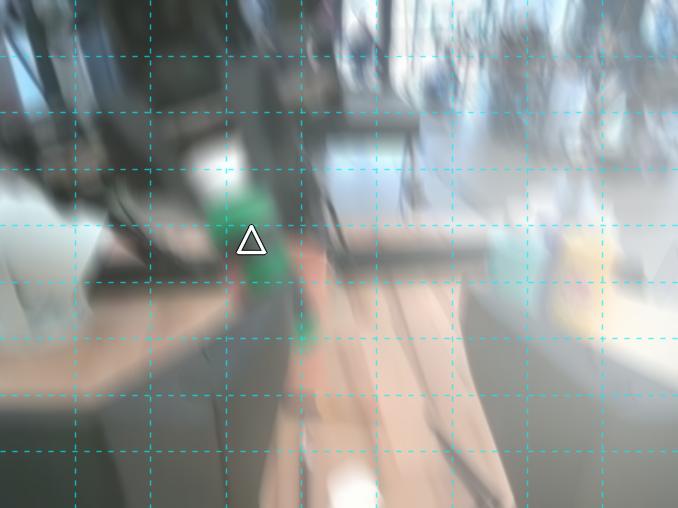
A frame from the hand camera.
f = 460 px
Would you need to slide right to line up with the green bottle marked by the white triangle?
no
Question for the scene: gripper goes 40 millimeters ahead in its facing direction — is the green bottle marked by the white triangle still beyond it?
yes
